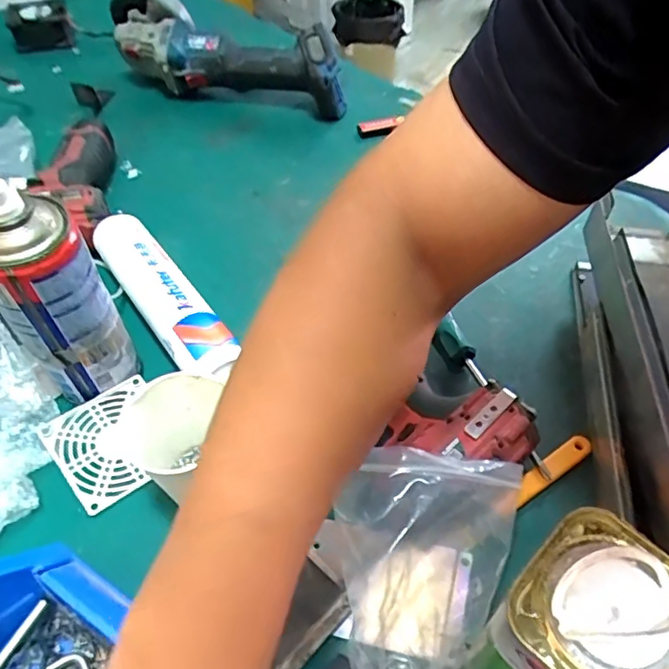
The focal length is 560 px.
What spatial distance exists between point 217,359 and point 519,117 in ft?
0.909

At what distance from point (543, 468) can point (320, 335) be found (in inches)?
9.55

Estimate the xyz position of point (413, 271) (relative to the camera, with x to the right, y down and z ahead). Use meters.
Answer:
(0.036, -0.027, 0.249)

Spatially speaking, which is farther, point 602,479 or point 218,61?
point 218,61

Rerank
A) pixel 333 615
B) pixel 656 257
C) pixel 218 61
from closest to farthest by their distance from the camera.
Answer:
pixel 333 615, pixel 656 257, pixel 218 61

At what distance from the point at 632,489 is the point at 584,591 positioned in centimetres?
19.5

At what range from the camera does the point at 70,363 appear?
1.338 feet

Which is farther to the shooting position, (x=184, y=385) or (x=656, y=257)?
(x=656, y=257)

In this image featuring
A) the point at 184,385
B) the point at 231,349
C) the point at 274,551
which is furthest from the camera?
the point at 231,349

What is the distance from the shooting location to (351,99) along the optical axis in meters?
0.775

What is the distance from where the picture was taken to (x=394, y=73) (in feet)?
8.800

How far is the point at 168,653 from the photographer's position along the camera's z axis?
0.607 feet

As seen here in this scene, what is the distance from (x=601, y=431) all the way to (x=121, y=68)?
0.799 metres

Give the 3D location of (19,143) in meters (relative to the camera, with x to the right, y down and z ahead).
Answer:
(-0.361, -0.217, 0.698)

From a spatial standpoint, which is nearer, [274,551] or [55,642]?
[274,551]

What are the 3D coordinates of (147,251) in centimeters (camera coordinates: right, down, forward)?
(-16.3, -7.1, 51.5)

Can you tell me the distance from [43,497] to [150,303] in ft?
0.552

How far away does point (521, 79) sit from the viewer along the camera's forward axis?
22.3 cm

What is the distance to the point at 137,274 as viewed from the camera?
50.2 centimetres

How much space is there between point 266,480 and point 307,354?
0.053 m

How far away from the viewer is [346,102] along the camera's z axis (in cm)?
77.0

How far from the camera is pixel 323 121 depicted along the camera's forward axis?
77.8 centimetres

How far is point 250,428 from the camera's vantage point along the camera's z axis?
0.215 meters
